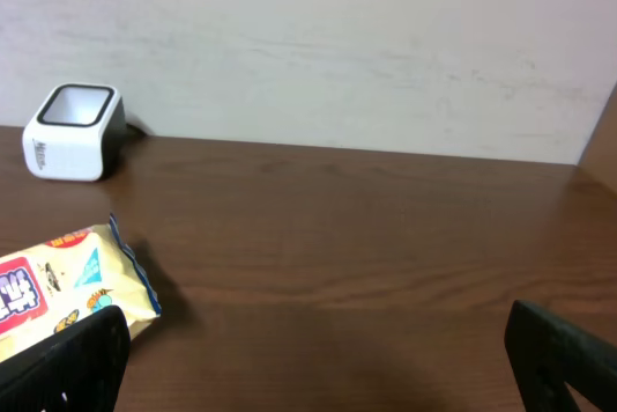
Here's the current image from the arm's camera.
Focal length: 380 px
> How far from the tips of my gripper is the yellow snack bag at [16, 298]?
Close to 22.5 cm.
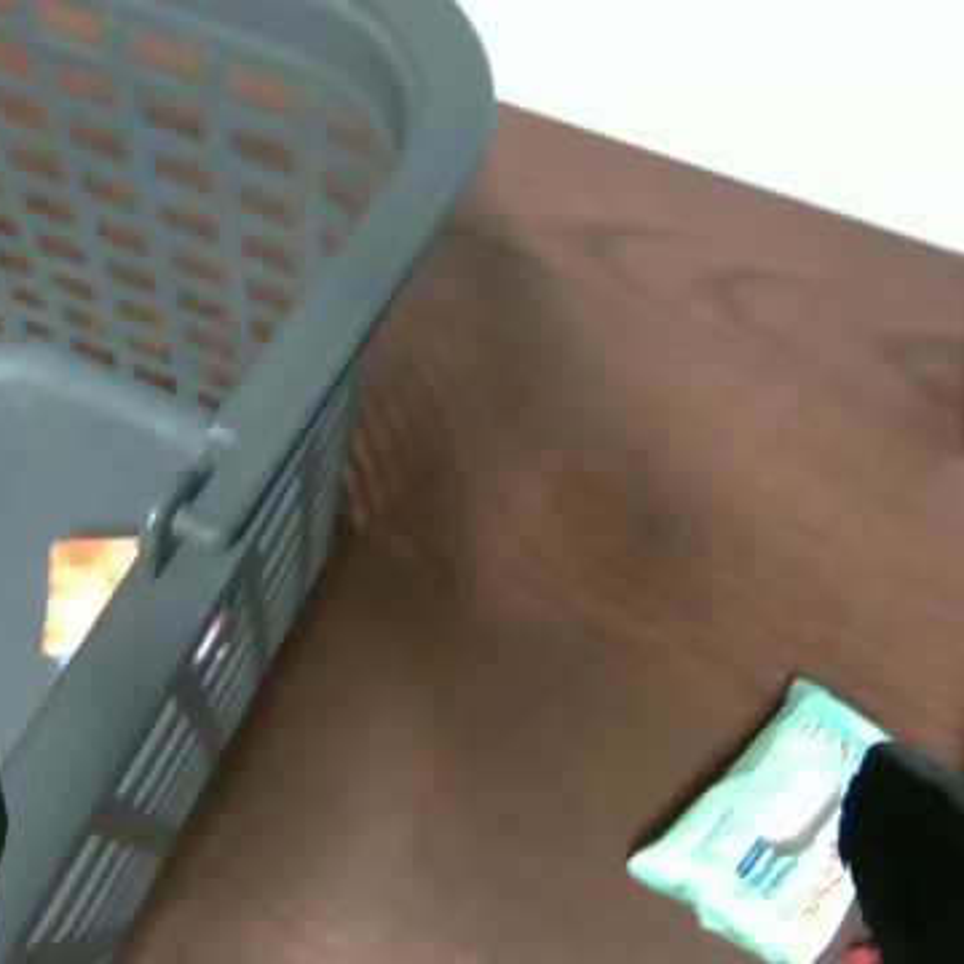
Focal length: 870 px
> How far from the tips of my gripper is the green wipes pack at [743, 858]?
Close to 32.8 cm.
